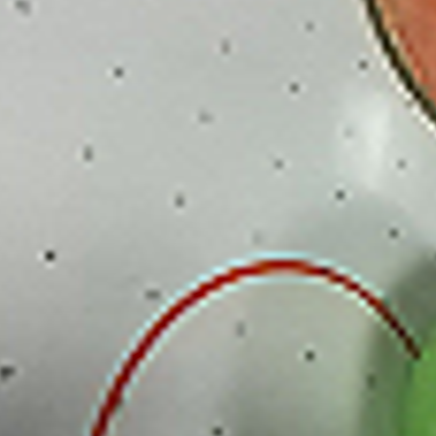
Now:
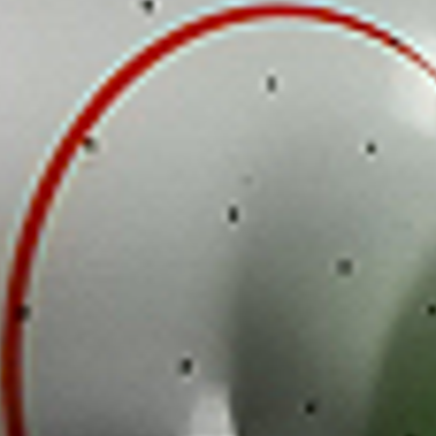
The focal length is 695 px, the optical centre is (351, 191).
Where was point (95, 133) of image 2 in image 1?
[125, 394]
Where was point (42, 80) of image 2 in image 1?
[91, 366]
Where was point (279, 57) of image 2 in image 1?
[242, 306]
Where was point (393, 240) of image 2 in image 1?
[328, 423]
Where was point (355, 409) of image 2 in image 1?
out of view
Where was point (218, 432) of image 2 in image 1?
out of view
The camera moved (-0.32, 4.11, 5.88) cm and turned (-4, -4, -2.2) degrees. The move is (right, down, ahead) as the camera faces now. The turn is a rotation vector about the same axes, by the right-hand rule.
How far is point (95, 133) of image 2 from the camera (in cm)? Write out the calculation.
Match in image 1: (125, 394)
Lens distortion: small
With the camera's turn undone = (125, 394) rotated by (4, 4, 2.2) degrees = (175, 331)
Disparity in y = 331 - 133 = 198 px
Pixels from centre = 331 - 191 = 140 px
Depth = (focal length * move down - pixels from centre * move ahead) / disparity = (695 * 4.11 - 140 * 5.88) / 198 = (2856.45 - 823.2) / 198 = 2033.25 / 198 = 10.3 cm
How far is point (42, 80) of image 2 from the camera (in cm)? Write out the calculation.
Match in image 1: (91, 366)
Lens distortion: small
With the camera's turn undone = (91, 366) rotated by (4, 4, 2.2) degrees = (143, 303)
Disparity in y = 303 - 80 = 223 px
Pixels from centre = 303 - 191 = 112 px
Depth = (focal length * move down - pixels from centre * move ahead) / disparity = (695 * 4.11 - 112 * 5.88) / 223 = (2856.45 - 658.56) / 223 = 2197.89 / 223 = 9.9 cm
